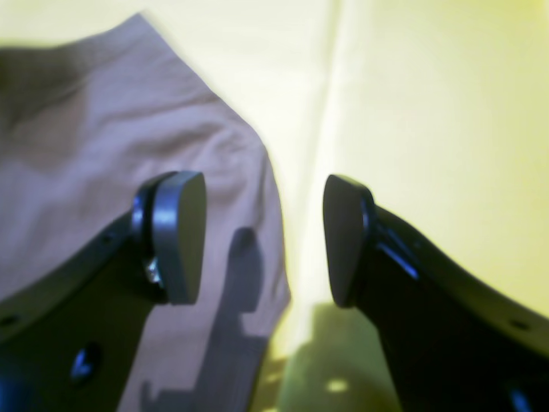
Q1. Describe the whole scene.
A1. Two dark gripper fingers reach in from the lower left and lower right, with a gap between them. A greyish-purple piece of fabric lies on the left side, with its edge near the middle of the view. The surface around it is pale yellow, and shadows fall across the lower part of the scene.

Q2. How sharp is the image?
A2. Soft and somewhat blurry.

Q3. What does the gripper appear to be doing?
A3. It seems to be reaching toward a piece of fabric, perhaps to grasp or move it.

Q4. Which is at less depth: the surface at (94, 344) or the spot seen at (465, 143)? Return JSON.
A4. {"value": "surface at (94, 344)"}

Q5. Distance of the surface at (147, 156) from the lens, in inches? Return JSON.
A5. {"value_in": 8.2}

